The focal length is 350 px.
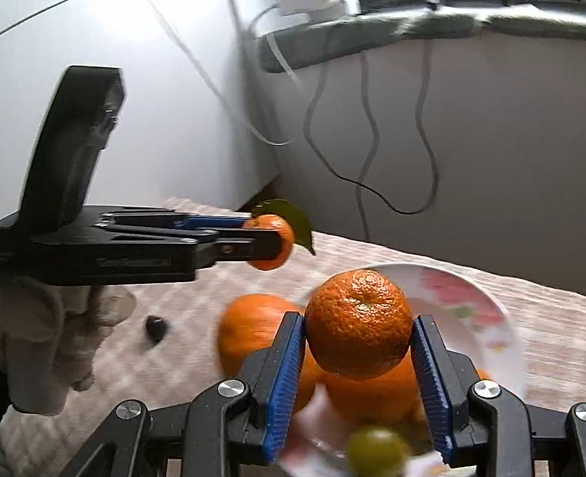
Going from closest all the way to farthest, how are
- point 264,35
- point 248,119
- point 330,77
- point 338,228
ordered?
1. point 330,77
2. point 264,35
3. point 248,119
4. point 338,228

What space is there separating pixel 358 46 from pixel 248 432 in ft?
1.770

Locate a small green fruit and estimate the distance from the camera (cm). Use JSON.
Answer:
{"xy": [378, 453], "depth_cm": 14.5}

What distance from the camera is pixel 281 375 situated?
8.8cm

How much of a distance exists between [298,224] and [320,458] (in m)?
0.150

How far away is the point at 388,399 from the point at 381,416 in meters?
0.011

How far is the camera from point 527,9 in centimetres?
31.8

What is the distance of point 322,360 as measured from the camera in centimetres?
11.2

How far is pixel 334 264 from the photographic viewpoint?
33.3 centimetres

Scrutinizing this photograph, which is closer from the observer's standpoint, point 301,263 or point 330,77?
point 301,263

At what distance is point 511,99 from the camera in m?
0.384

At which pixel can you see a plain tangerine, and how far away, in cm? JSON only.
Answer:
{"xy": [359, 330], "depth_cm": 10.3}

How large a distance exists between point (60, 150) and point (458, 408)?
0.577 feet

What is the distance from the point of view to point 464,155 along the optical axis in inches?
19.20

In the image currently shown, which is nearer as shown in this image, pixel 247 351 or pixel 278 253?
pixel 247 351

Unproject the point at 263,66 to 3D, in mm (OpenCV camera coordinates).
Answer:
(-68, -330, 615)

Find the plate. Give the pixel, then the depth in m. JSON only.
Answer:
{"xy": [470, 307], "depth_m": 0.215}

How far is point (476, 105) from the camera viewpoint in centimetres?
42.5

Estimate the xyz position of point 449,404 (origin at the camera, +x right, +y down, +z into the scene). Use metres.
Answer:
(0.035, 0.040, 0.069)

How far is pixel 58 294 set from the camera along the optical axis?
5.85 inches
